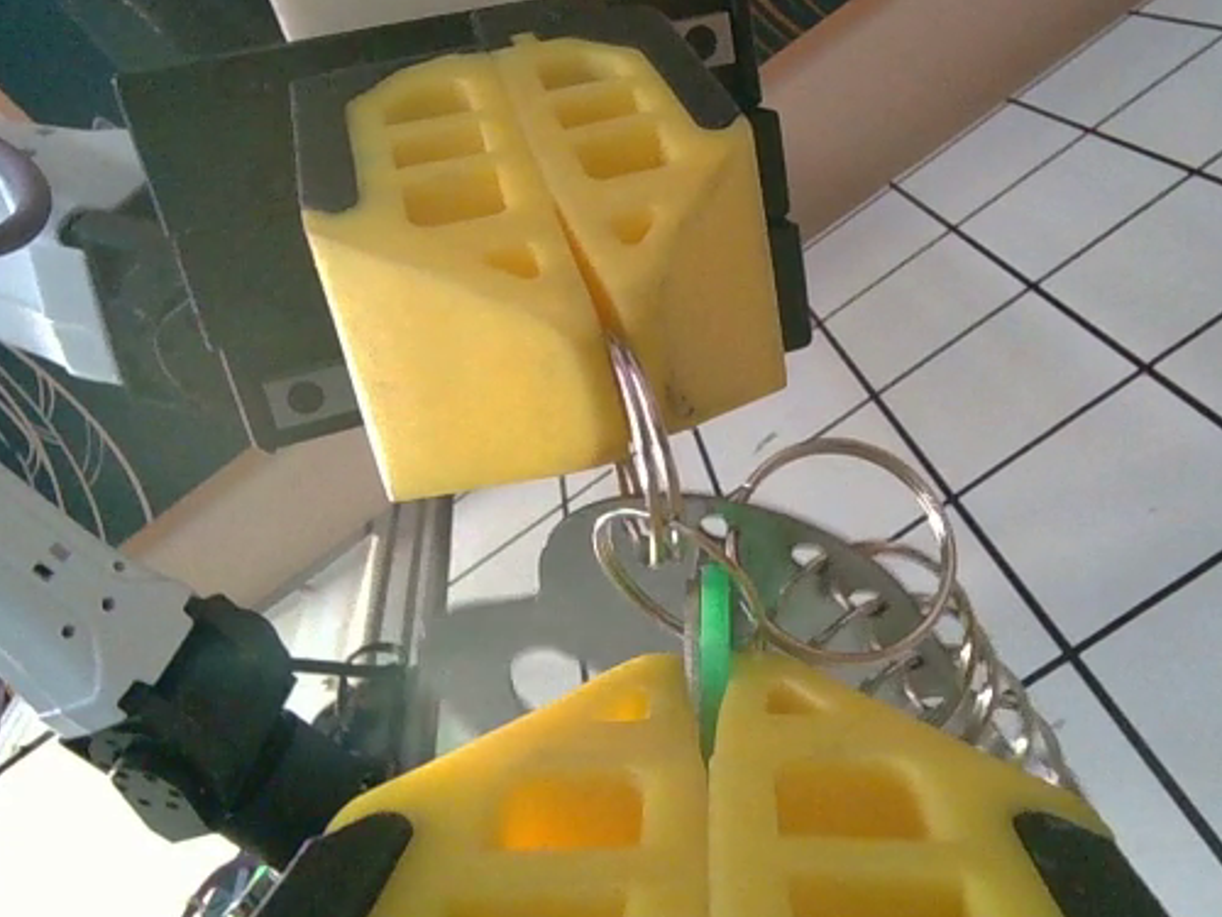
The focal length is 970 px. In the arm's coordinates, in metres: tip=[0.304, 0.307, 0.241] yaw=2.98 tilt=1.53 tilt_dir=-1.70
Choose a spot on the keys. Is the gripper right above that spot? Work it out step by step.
Keys: at (709, 637)
Spot straight below the gripper: below the image
Gap right in the image ≈ 0.006 m
Gap up in the image ≈ -0.001 m
Image right, in the arm's axes = (cos(yaw), sin(yaw)) = (cos(2.98), sin(2.98)) = (-0.987, 0.161)
Image up, in the arm's axes = (-sin(yaw), cos(yaw)) = (-0.161, -0.987)
Move = gap right × image right + gap up × image up = 0.006 × (-0.987, 0.161) + (-0.001) × (-0.161, -0.987) = (-0.006, 0.002) m
Target = tip + move = (0.304, 0.307) + (-0.006, 0.002) = (0.298, 0.309) m
Distance to move = √((-0.006)² + 0.002²) = 0.006 m
Lined up (within 0.02 m)? 0.006 < 0.02, so yes
